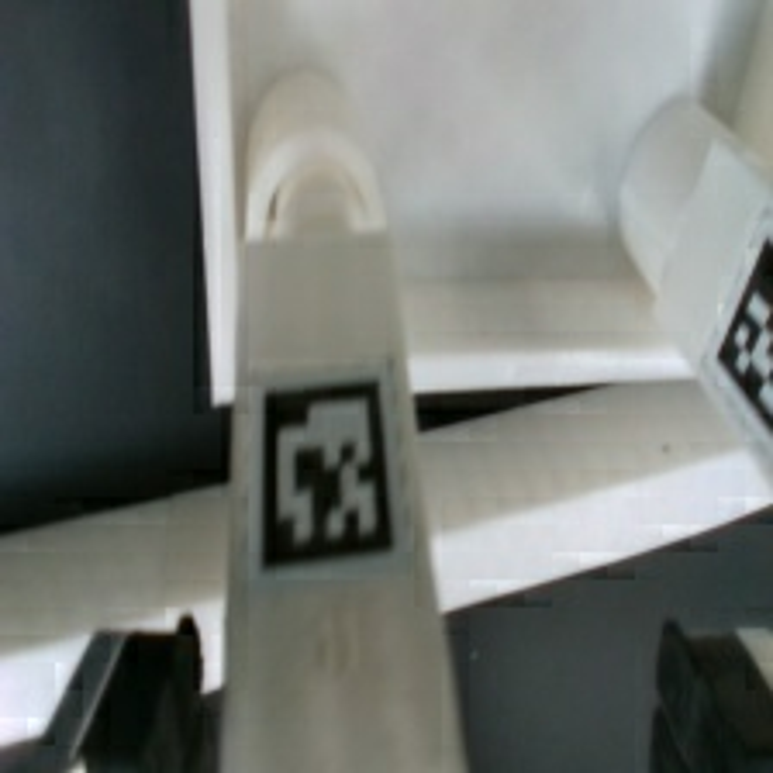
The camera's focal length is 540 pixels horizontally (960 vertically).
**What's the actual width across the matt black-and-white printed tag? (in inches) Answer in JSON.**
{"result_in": 0.8}

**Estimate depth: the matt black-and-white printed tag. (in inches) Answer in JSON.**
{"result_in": 3.5}

